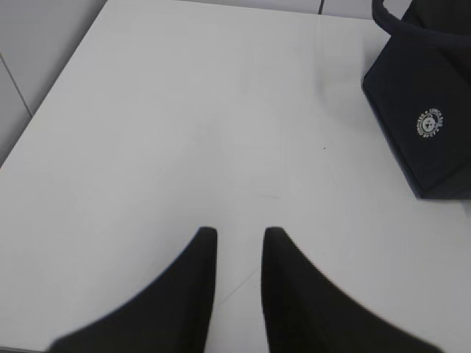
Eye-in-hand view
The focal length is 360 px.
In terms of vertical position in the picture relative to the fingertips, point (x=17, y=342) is further down.
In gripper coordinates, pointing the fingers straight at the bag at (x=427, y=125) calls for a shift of 21.1 centimeters right and 3.3 centimeters down.
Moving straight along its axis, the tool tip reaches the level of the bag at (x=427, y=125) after 29.9 centimeters.
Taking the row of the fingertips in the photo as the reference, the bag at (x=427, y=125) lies above it.
